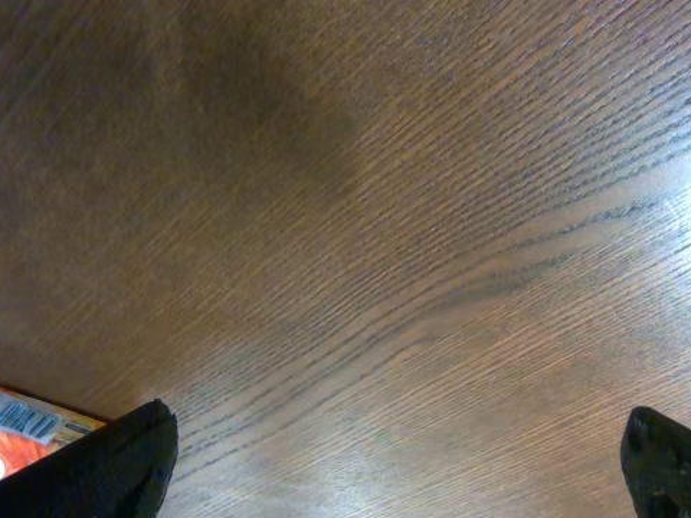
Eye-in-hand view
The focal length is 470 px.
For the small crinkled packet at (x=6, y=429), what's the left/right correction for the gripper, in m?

0.185 meters left

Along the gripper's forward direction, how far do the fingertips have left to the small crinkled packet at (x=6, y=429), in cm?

Roughly 9.2 centimeters

